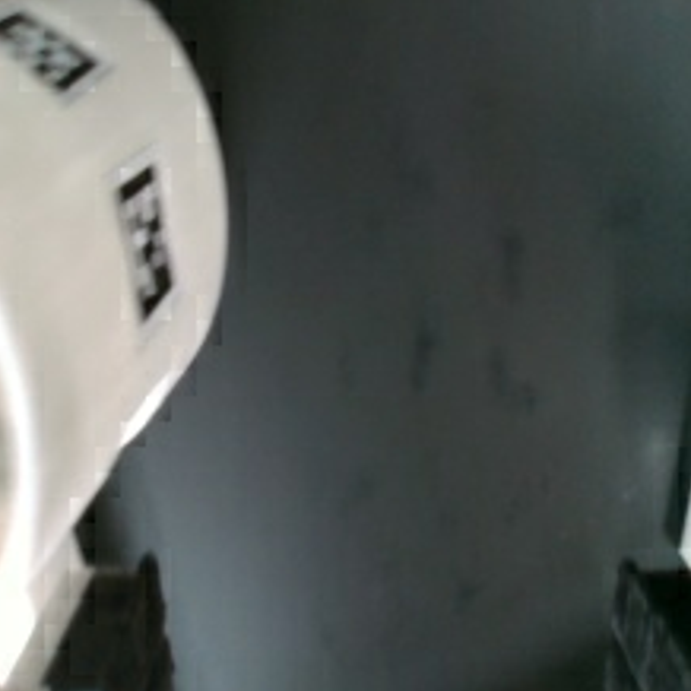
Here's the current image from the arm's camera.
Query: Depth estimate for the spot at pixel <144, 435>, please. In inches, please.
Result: 7.8in
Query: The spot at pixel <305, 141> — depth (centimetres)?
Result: 17.8cm
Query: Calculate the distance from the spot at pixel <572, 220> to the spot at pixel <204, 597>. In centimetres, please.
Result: 17.0cm
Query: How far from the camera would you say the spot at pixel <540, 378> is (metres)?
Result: 0.198m
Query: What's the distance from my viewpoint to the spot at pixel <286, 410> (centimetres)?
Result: 19.8cm
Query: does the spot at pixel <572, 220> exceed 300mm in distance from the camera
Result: No
